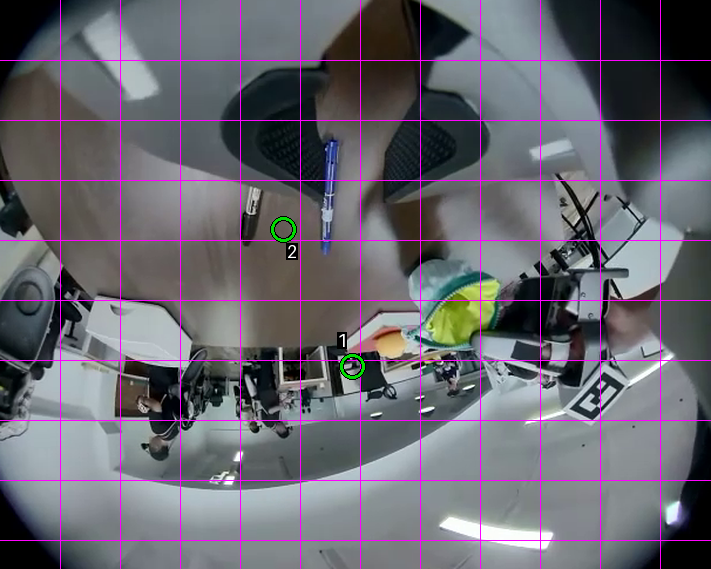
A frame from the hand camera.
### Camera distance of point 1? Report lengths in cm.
The camera is 231 centimetres from point 1.

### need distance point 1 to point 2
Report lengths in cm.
Estimated: 242 centimetres.

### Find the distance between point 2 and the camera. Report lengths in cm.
20 centimetres from the camera.

